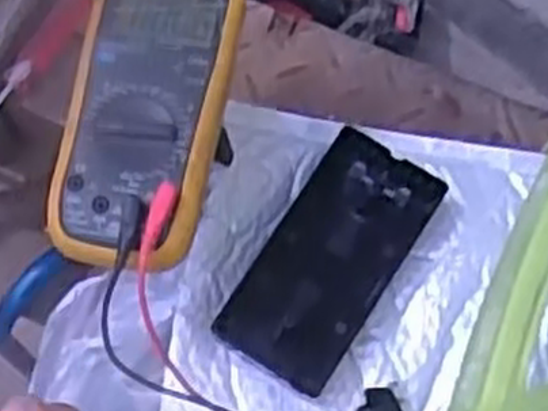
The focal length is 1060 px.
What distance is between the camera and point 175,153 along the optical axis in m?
0.57

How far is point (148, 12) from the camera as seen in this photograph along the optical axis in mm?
595

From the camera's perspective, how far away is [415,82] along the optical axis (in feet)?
2.48

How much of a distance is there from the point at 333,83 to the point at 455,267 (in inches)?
6.18

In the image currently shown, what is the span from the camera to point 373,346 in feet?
2.23

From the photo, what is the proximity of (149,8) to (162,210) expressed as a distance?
124 mm

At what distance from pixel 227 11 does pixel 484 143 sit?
0.23 meters

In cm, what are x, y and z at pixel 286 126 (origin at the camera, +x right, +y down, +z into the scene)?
(0.8, -5.1, 70.5)

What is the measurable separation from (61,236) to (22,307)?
14.2 centimetres

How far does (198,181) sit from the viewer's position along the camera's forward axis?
567 millimetres

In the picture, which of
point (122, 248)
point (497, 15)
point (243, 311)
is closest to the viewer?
point (122, 248)

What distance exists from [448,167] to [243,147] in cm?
13.5

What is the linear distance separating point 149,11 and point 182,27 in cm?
2.2

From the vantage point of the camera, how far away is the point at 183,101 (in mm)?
576

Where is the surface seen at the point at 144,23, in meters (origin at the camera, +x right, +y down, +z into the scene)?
(-0.072, -0.101, 0.592)

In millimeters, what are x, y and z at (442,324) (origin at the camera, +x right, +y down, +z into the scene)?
(104, 75, 681)

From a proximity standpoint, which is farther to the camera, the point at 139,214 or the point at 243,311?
the point at 243,311

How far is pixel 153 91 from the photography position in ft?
1.90

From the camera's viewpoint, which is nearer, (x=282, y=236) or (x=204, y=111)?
(x=204, y=111)

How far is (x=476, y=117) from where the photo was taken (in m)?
0.74

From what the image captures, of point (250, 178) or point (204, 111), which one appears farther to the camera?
point (250, 178)

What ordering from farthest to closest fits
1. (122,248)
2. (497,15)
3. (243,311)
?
(497,15) > (243,311) > (122,248)

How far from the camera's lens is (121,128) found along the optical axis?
571mm
